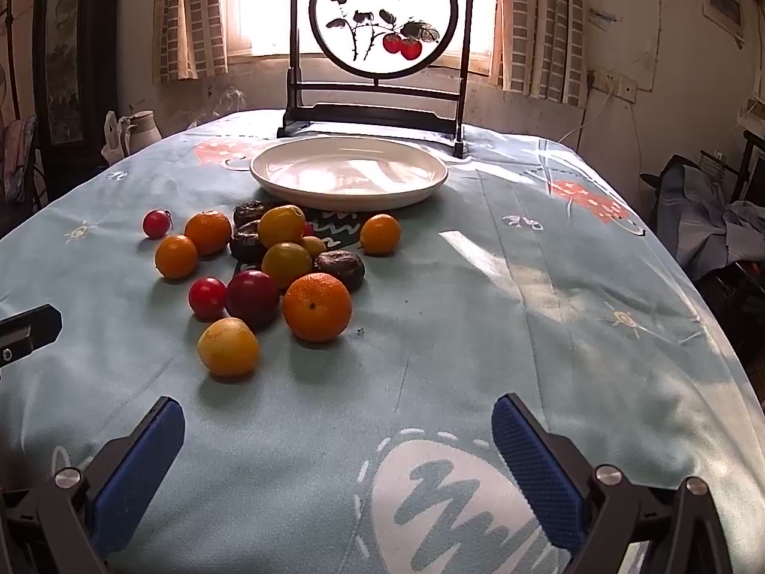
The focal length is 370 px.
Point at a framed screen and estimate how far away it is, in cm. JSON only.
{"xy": [382, 30], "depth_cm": 57.5}
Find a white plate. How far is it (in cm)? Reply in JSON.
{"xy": [285, 174], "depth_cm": 48.7}
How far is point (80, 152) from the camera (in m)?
1.382
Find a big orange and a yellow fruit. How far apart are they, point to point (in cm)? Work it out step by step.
Big orange: pixel (317, 305), depth ≈ 22.8 cm
Yellow fruit: pixel (228, 347), depth ≈ 20.5 cm
Difference in the image plane ≈ 5.6 cm
Depth difference = 22.8 - 20.5 = 2.3 cm
Distance = √(difference in the image plane² + depth difference²) = √(5.6² + 2.3²) = 6.1 cm
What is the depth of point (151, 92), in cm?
136.7
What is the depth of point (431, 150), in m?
0.626
